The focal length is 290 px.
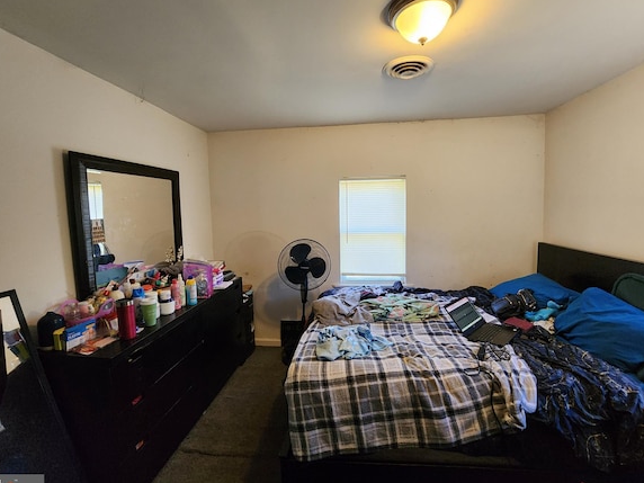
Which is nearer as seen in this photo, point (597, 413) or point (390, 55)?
point (597, 413)

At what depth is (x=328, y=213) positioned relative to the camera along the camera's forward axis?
121 inches

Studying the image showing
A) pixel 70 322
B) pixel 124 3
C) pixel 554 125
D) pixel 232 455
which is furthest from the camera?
pixel 554 125

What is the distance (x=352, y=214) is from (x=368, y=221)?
0.60ft

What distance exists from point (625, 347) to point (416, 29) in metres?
1.88

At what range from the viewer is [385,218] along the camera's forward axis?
10.0ft

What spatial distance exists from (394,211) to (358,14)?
2006 millimetres

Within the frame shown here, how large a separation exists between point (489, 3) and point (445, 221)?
2.01m

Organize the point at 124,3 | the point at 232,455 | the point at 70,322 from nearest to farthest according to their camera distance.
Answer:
the point at 124,3 → the point at 70,322 → the point at 232,455

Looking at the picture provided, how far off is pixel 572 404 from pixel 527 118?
2.55 m

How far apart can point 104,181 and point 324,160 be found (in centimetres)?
195

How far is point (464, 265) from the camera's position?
3.01m

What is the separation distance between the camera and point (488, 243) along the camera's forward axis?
9.71ft

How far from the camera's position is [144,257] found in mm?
2170

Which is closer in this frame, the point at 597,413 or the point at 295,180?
the point at 597,413

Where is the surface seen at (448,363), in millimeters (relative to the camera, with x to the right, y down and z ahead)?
(666, 637, 1543)

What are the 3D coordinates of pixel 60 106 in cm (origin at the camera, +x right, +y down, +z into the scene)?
(-146, -76, 154)

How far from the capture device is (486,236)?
2.95 m

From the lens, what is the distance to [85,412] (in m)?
1.38

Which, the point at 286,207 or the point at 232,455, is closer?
the point at 232,455

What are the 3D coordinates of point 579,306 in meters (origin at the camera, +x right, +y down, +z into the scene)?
(1.66, 0.42, 1.89)

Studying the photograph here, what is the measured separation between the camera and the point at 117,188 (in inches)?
74.7

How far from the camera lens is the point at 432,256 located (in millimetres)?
3021
